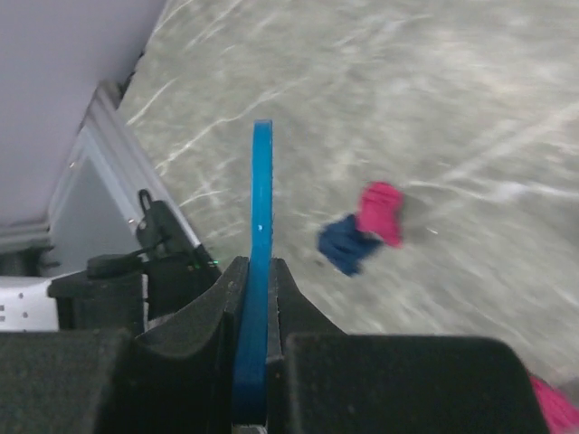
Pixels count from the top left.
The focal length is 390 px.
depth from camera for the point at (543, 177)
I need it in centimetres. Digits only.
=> 26.0
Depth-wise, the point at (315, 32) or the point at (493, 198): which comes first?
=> point at (493, 198)
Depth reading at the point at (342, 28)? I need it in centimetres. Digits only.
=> 32.7
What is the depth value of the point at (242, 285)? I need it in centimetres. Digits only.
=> 11.6
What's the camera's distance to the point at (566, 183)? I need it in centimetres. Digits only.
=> 25.3
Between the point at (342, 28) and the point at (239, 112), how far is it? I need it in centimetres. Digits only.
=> 13.0
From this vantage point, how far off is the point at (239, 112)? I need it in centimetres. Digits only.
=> 39.9
